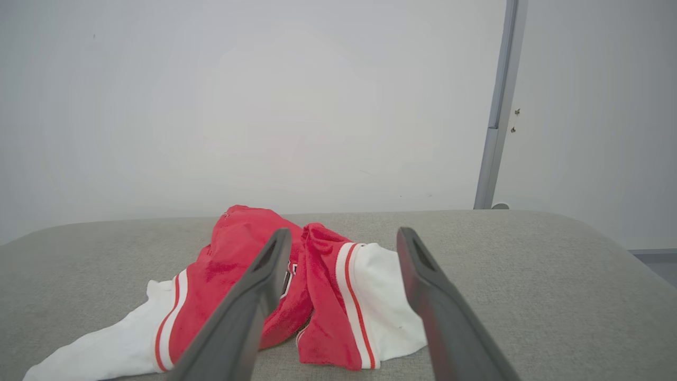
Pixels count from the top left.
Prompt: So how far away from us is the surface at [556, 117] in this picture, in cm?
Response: I'd say 53.8 cm.

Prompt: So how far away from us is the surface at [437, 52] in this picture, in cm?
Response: I'd say 46.8 cm.

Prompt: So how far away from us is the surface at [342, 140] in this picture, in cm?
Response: I'd say 54.2 cm.

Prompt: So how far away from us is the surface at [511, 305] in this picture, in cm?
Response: I'd say 24.2 cm.

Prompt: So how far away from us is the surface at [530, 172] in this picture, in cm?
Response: I'd say 58.8 cm.

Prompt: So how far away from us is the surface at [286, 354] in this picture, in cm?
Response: I'd say 22.1 cm.

